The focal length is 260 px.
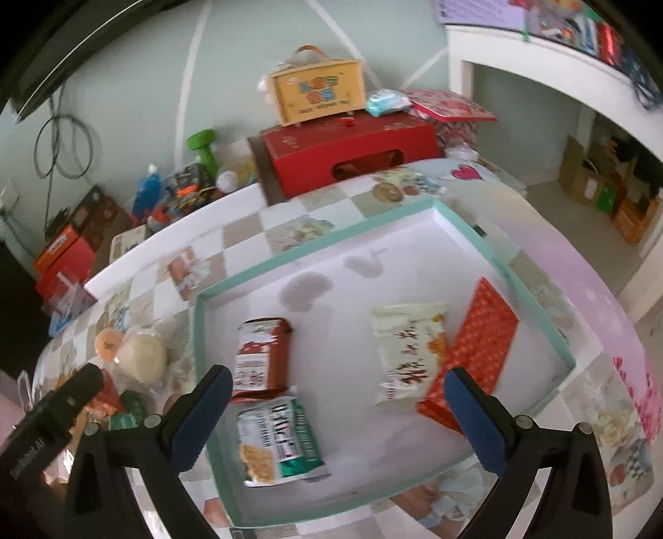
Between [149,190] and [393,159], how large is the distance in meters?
0.55

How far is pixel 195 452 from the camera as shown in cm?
6.5

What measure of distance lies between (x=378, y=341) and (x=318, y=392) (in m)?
0.06

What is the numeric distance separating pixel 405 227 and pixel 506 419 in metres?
0.25

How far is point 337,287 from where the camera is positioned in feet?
0.83

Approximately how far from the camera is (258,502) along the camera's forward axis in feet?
0.48

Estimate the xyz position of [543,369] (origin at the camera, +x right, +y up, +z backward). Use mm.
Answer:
(179, -66, -159)

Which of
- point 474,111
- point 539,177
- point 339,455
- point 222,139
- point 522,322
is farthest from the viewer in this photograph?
point 539,177

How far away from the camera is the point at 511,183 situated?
0.45 meters

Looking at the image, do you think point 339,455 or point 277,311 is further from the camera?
point 277,311

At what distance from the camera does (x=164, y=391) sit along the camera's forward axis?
0.22 metres

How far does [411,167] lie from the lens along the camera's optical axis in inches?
14.22

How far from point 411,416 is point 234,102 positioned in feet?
2.23

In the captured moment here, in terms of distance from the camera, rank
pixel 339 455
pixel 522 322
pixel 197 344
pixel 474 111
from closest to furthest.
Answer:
pixel 339 455 < pixel 522 322 < pixel 197 344 < pixel 474 111

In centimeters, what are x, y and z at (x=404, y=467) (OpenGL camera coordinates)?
(5.0, -12.8, -15.0)

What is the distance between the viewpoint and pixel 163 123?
40.8 centimetres

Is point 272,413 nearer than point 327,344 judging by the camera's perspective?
Yes

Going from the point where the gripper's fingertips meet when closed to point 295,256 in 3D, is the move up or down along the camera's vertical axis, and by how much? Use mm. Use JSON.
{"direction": "up", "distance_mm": 74}

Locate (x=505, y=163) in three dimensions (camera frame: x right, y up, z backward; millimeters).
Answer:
(766, 580, -855)

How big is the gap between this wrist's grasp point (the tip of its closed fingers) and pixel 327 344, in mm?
91

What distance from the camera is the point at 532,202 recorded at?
3.098ft

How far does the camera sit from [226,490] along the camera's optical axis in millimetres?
141

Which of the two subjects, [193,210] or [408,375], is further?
[193,210]

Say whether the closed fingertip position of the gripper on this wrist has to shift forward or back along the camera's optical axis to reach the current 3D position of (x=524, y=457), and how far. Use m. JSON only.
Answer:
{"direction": "back", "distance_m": 0.085}

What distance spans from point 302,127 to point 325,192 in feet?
0.84

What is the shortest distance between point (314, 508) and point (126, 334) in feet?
1.05

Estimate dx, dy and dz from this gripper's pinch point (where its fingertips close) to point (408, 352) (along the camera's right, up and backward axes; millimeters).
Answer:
(53, -8, -51)
